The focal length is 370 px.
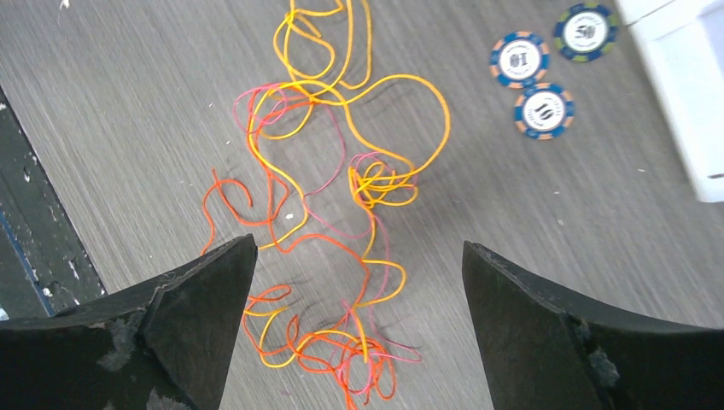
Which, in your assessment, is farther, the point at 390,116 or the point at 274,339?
the point at 274,339

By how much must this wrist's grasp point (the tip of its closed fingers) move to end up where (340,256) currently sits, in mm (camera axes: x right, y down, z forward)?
(-16, 24, 148)

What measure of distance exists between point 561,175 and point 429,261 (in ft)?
0.38

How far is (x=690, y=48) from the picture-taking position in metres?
0.21

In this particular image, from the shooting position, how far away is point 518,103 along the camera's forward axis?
26.6cm

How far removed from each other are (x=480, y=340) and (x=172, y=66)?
0.32 m

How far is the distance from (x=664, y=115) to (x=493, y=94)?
0.12m

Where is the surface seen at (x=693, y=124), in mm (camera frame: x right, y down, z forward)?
(198, -49, 219)

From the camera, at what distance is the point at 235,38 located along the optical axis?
0.30 meters

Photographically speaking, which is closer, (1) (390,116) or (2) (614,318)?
(2) (614,318)

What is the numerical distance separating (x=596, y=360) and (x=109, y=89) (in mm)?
391

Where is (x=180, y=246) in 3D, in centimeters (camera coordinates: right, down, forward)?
(-16.0, 3.5, 32.0)

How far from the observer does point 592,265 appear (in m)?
0.27

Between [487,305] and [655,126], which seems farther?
[655,126]

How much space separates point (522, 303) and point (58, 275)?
412 mm

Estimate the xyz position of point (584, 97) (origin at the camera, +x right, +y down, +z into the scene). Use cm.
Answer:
(15.7, -7.7, 26.1)

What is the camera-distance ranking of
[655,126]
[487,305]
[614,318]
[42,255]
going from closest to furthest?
[614,318] < [487,305] < [655,126] < [42,255]

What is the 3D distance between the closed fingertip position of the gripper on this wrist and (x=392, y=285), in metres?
0.15

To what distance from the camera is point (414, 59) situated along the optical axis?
27.8cm

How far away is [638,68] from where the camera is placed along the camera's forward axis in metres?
0.25

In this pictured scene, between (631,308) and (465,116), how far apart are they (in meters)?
0.18

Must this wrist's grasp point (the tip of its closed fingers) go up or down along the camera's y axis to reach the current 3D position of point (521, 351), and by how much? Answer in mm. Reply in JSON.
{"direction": "down", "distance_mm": 21}

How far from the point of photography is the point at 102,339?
64 mm

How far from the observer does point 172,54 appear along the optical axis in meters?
0.31

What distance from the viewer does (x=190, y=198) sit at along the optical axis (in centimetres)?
31.6

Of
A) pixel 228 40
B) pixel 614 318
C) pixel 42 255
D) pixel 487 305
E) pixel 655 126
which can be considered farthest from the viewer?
pixel 42 255

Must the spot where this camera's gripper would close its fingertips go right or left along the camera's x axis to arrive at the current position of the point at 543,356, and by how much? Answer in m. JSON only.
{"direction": "right", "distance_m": 0.044}
